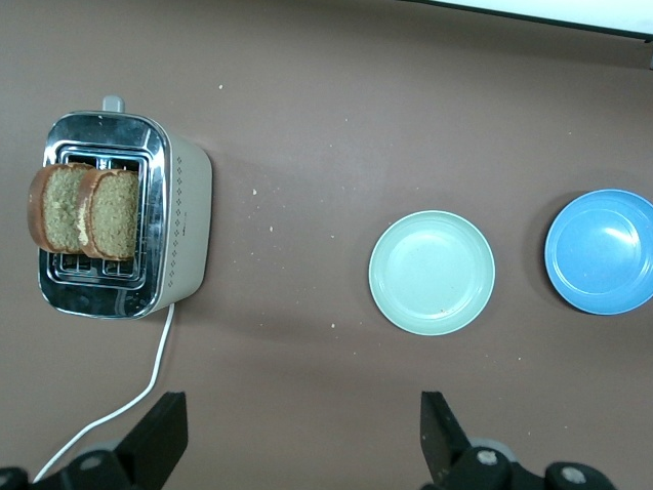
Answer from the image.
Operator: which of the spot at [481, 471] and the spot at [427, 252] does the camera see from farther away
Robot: the spot at [427, 252]
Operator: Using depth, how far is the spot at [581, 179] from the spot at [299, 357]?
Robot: 54.2 cm
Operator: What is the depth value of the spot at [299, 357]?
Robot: 65.9 cm
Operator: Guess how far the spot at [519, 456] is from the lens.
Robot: 65.4 cm
